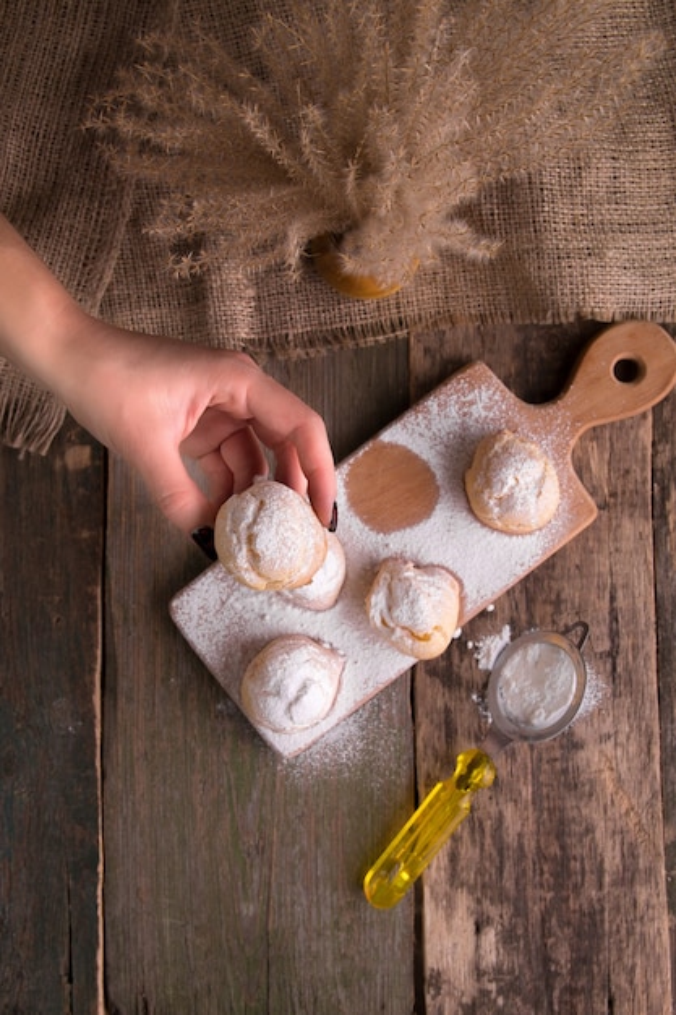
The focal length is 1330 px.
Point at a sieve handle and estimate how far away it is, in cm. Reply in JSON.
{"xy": [427, 830], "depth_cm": 76.9}
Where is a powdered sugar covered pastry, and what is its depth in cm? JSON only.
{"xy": [269, 537], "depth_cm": 68.9}
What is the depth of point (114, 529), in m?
0.794
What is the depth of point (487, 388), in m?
0.768
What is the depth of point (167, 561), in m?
0.789
